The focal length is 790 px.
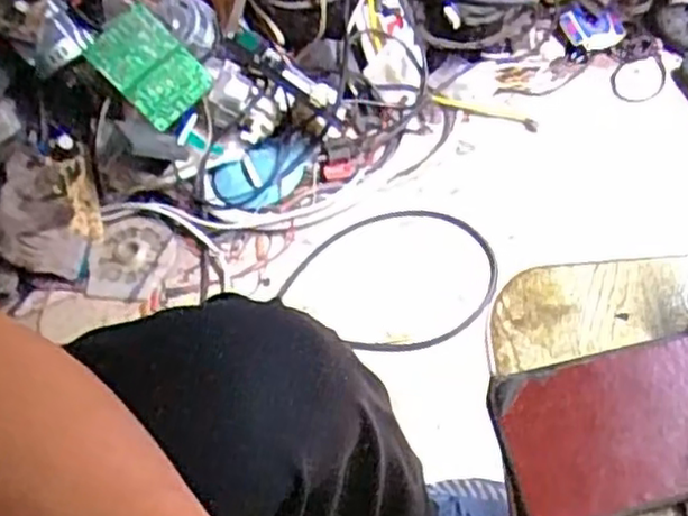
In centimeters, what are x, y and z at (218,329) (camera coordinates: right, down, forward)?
(-5.7, 3.5, 38.7)

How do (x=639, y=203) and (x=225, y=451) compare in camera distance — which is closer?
(x=225, y=451)

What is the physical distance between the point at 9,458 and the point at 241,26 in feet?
2.91

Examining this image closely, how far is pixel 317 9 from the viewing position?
108.0cm

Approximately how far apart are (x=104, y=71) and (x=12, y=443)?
0.79 meters

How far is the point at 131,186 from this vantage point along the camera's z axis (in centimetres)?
104.6

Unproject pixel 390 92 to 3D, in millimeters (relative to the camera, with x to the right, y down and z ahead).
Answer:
(68, -224, 1095)

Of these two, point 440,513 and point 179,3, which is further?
point 179,3

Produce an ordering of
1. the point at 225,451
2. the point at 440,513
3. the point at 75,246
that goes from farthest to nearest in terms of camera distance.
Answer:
the point at 75,246 → the point at 440,513 → the point at 225,451

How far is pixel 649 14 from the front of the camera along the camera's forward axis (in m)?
1.18

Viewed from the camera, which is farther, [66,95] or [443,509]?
[66,95]

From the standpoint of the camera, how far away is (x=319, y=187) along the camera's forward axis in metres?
1.07

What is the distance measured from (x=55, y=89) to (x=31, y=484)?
0.86 meters

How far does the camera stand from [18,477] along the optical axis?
278 millimetres

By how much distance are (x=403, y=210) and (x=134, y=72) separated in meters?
0.36

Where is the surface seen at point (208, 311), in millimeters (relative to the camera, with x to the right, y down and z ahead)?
(-62, 26, 390)

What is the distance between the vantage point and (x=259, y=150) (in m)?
1.06

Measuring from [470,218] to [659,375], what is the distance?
0.68m

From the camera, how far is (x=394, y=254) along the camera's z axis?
100.7 cm

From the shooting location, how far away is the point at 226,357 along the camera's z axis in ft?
1.26

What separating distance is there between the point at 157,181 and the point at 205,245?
9.8 centimetres

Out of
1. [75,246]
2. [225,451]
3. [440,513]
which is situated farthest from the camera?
[75,246]

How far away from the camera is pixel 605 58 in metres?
1.14
